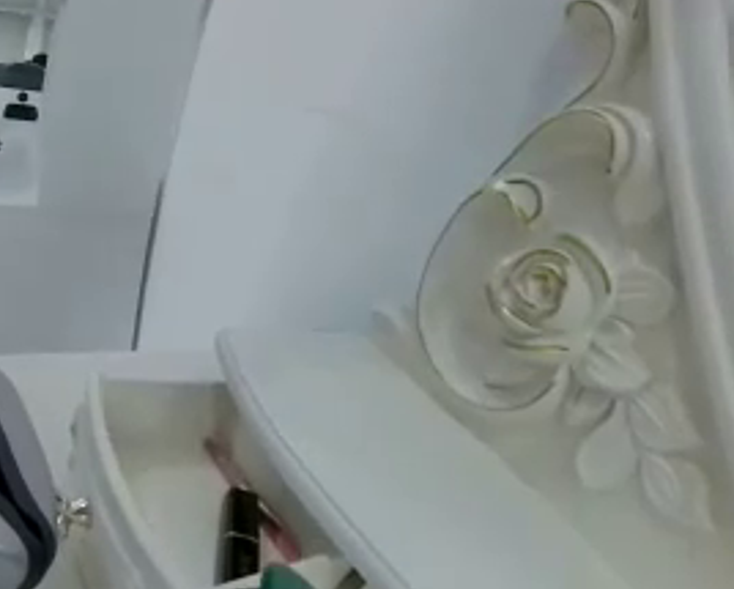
The point at (475, 390): more than 0.4 m from the lens or not?
No.

The point at (182, 502) — depth?
0.21 m.

Nearer to camera: the point at (4, 491), or the point at (560, 423)?
The point at (4, 491).

